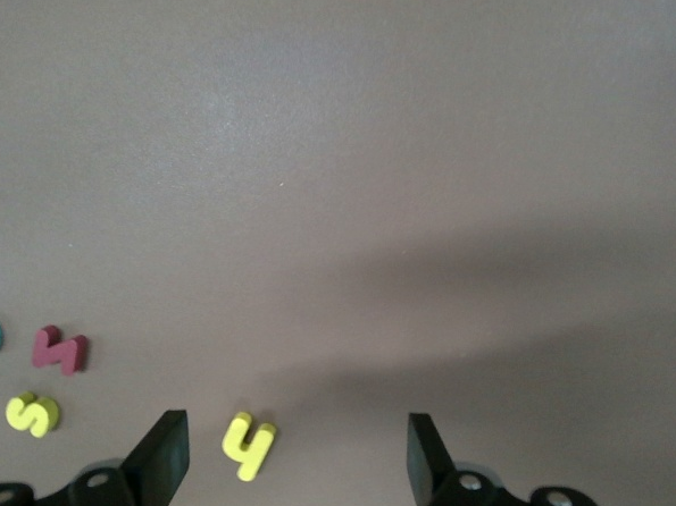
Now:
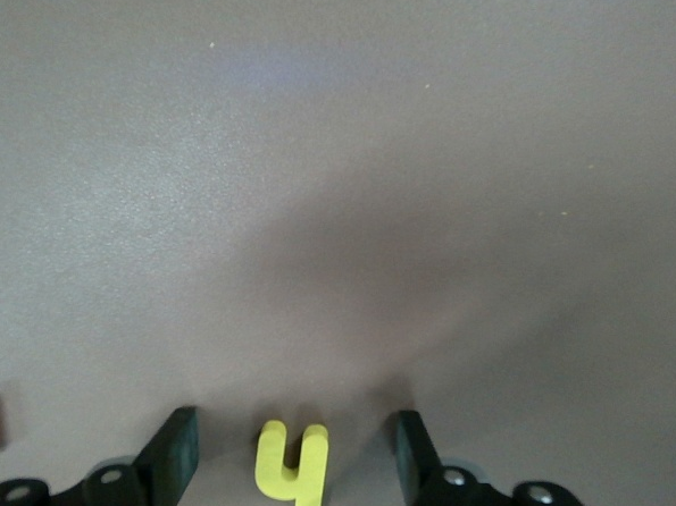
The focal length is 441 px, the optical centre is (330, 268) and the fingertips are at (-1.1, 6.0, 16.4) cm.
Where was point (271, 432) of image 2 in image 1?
[240, 419]
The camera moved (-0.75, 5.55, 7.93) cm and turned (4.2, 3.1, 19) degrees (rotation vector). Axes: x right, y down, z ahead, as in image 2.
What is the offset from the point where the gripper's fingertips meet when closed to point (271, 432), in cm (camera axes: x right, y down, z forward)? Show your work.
Match in image 1: (240, 419)
Lens distortion: small
Corrected for the turn = (240, 419) rotated by (-4.2, -3.1, -19) degrees = (274, 483)
Disparity in y = 483 - 432 = 51 px
Pixels from centre = 483 - 268 = 215 px
Depth = (focal length * move down - pixels from centre * move ahead) / disparity = (441 * 5.55 - 215 * 7.93) / 51 = (2447.55 - 1704.95) / 51 = 742.6 / 51 = 14.6 cm
Right of the camera = (x - centre x) * depth / focal length = (271 - 330) * 14.6 / 441 = -2.0 cm
Down from the camera = (y - centre y) * depth / focal length = (432 - 268) * 14.6 / 441 = 5.4 cm
Offset = (right, down, depth) - fingertips = (-2.0, 5.4, 14.6) - (-1.1, 6.0, 16.4) = (-0.9, -0.6, -1.8) cm
Between the fingers? yes
